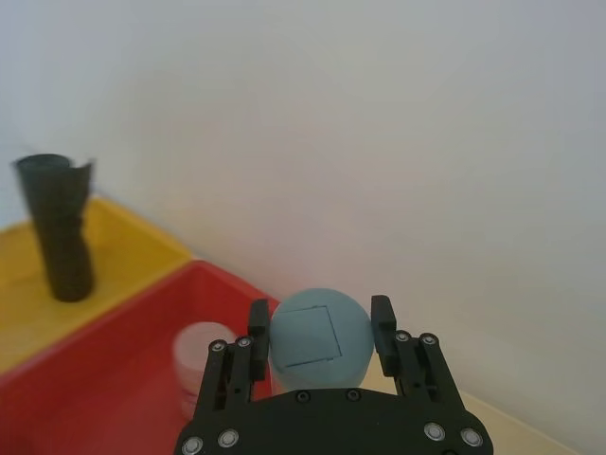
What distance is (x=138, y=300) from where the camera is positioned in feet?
1.153

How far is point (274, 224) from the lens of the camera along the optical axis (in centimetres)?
43.6

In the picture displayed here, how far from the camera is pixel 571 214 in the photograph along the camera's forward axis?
0.279 metres

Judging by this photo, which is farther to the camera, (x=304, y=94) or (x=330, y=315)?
(x=304, y=94)

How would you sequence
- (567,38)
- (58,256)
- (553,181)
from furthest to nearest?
1. (58,256)
2. (553,181)
3. (567,38)

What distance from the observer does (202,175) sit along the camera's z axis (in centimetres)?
46.6

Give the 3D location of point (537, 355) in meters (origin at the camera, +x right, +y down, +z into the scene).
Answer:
(0.213, 0.117, 0.336)

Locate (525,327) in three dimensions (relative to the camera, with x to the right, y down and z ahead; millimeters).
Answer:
(199, 90, 331)

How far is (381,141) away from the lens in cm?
33.3

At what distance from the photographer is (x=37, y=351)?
290 mm

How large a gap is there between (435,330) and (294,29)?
0.320 meters

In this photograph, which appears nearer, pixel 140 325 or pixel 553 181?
pixel 553 181

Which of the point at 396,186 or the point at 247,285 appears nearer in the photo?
the point at 396,186

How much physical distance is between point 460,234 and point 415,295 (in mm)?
83

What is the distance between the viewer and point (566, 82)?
25.0 cm

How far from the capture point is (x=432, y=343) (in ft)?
0.473

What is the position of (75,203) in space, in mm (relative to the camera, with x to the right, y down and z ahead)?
(-221, -23, 359)

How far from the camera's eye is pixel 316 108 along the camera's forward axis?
1.155ft

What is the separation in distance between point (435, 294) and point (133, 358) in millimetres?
306

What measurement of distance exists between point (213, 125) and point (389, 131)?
0.206m

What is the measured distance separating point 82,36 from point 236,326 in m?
0.422

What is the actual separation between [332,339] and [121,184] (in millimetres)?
507

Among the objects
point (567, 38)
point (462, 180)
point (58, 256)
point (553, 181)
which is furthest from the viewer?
point (58, 256)
